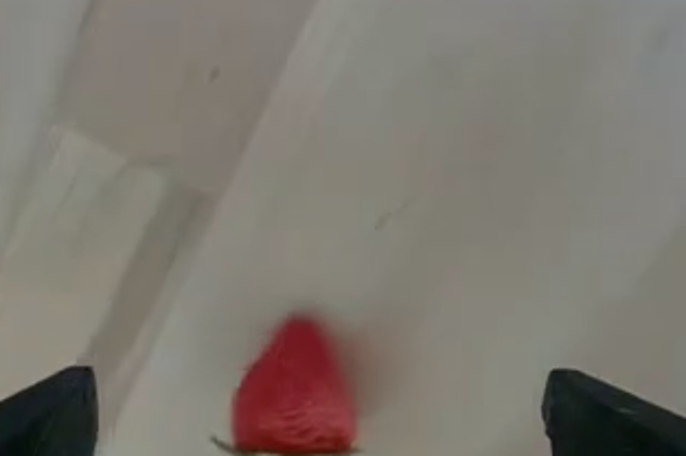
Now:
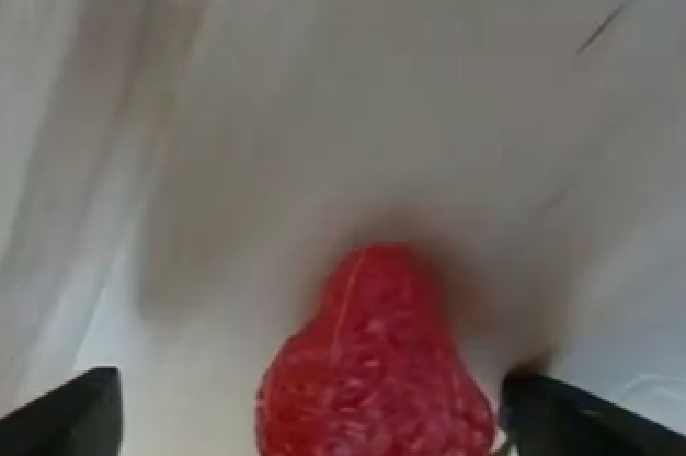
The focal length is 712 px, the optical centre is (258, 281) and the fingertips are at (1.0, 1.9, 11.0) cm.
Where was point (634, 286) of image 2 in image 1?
[428, 347]
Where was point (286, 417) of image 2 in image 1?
[244, 410]
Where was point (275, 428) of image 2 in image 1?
[239, 416]
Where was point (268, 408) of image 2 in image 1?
[236, 408]
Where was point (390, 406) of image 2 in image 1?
[300, 401]
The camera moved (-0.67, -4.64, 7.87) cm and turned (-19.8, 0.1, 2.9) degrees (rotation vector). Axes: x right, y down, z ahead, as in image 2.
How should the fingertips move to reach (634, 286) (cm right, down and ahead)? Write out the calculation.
Same point in image 1: (428, 347)
Lens distortion: small
Without the rotation = (428, 347) rotated by (19.8, -0.1, -2.9) degrees = (429, 88)
Shift in x = 429 - 634 = -205 px
Pixels from centre = 429 - 258 = 171 px
Depth = (focal length × move right - pixels from centre × move ahead) / shift = (712 × (-0.67) - 171 × 7.87) / (-205) = (-477.04 - 1345.77) / (-205) = -1822.81 / (-205) = 8.9 cm
Right of the camera = (x - centre x) × depth / focal length = (634 - 258) × 8.9 / 712 = 4.7 cm
Down from the camera = (y - centre y) × depth / focal length = (286 - 281) × 8.9 / 712 = 0.1 cm
From the fingertips = (right, down, depth) - fingertips = (4.7, 0.1, 8.9) - (1.0, 1.9, 11.0) = (3.7, -1.8, -2.1) cm
Is that point where the fingertips would close? no
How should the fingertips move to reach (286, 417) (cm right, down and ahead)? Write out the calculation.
Same point in image 1: (244, 410)
Lens distortion: small
Without the rotation = (244, 410) rotated by (19.8, -0.1, -2.9) degrees = (243, 162)
Shift in y = 162 - 417 = -255 px
Pixels from centre = 162 - 281 = -119 px
Depth = (focal length × move down - pixels from centre × move ahead) / shift = (712 × (-4.64) - (-119) × 7.87) / (-255) = (-3303.68 - (-936.53)) / (-255) = -2367.15 / (-255) = 9.3 cm
Right of the camera = (x - centre x) × depth / focal length = (286 - 258) × 9.3 / 712 = 0.4 cm
Down from the camera = (y - centre y) × depth / focal length = (417 - 281) × 9.3 / 712 = 1.8 cm
From the fingertips = (right, down, depth) - fingertips = (0.4, 1.8, 9.3) - (1.0, 1.9, 11.0) = (-0.6, -0.1, -1.7) cm
Is that point where the fingertips would close? yes
